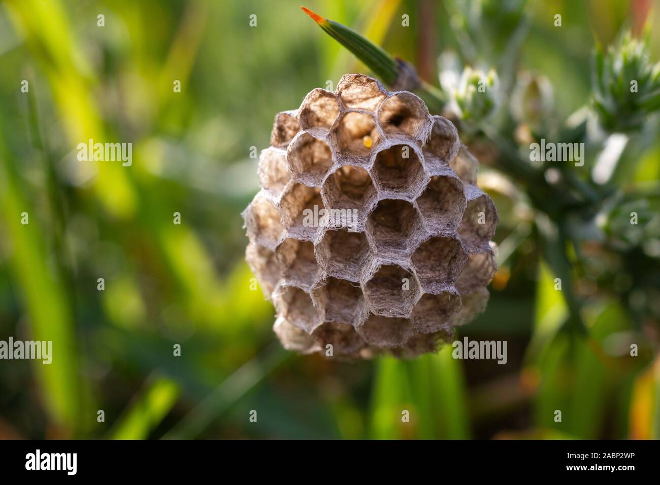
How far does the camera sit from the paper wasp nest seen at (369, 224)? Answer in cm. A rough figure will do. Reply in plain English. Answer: The distance between the lens and the paper wasp nest seen at (369, 224) is 7 cm.
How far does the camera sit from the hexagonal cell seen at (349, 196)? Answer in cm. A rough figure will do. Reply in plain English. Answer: The distance between the lens and the hexagonal cell seen at (349, 196) is 8 cm.
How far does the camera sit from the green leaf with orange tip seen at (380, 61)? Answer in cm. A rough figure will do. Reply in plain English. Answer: The distance between the lens and the green leaf with orange tip seen at (380, 61) is 7 cm.
